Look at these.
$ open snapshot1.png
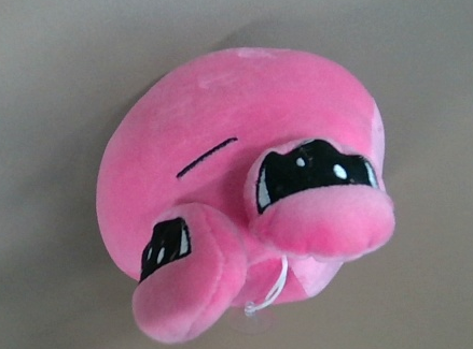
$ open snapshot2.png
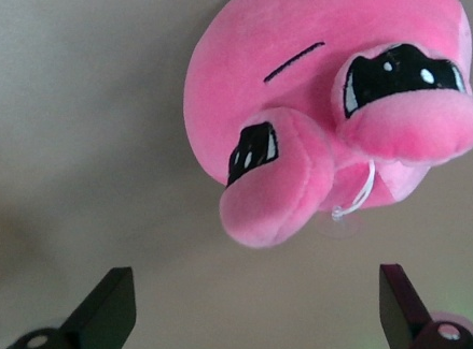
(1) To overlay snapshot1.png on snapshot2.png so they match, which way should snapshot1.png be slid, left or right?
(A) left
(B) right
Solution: (B)
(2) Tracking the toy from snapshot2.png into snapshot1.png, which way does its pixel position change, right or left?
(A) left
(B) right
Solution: (A)
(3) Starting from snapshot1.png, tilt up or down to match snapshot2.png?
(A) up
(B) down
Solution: (B)
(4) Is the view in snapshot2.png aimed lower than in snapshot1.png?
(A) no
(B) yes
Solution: (B)
